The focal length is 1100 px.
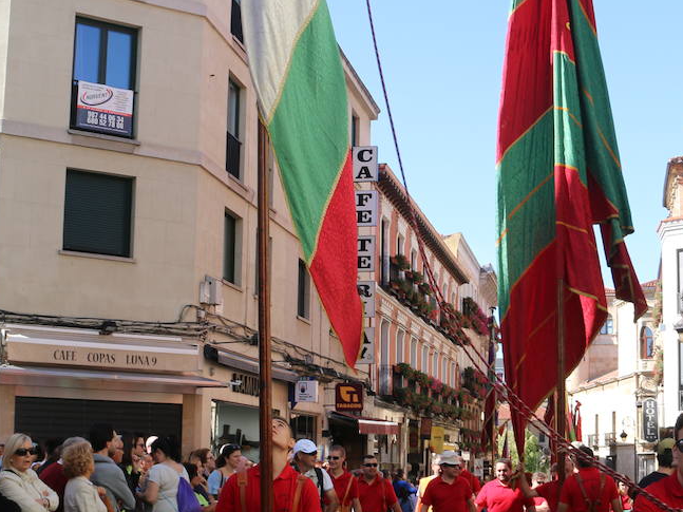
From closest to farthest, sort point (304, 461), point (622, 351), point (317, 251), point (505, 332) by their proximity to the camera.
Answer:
point (317, 251) < point (505, 332) < point (304, 461) < point (622, 351)

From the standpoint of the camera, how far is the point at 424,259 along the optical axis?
4758 mm

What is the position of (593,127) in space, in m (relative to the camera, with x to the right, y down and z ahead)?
(1.57, -0.80, 6.94)

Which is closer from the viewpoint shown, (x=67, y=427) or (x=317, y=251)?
(x=317, y=251)

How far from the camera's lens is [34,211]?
62.5 feet

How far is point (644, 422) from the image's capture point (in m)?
56.3

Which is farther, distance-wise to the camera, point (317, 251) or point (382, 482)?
point (382, 482)

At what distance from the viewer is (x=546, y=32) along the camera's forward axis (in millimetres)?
6981

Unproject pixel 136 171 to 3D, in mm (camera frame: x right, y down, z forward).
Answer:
(-3707, -1514, 20124)

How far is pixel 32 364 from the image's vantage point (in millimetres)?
18293

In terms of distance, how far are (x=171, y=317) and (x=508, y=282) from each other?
13955 mm

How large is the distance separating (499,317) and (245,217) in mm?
16787

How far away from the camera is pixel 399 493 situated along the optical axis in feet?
73.0

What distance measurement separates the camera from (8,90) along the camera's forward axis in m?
19.1

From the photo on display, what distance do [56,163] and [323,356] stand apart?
11105 mm

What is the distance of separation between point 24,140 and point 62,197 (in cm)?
114

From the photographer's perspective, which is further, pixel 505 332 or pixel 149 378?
pixel 149 378

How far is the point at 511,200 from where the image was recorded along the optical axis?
6.85m

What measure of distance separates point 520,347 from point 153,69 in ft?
49.6

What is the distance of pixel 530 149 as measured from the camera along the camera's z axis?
6817 mm

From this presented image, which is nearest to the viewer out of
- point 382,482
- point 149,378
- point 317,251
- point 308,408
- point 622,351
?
point 317,251

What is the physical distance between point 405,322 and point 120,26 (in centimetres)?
2051

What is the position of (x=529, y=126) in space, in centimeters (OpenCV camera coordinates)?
(116, -79, 686)
